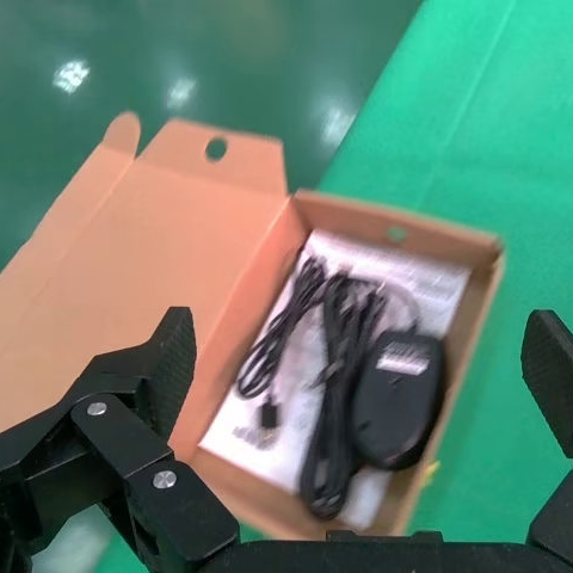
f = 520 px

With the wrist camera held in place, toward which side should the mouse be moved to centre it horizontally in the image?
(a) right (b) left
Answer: b
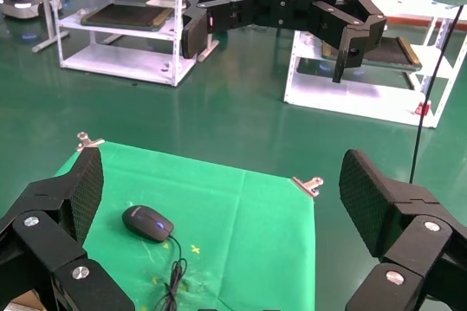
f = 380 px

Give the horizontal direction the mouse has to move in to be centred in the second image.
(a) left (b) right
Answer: b
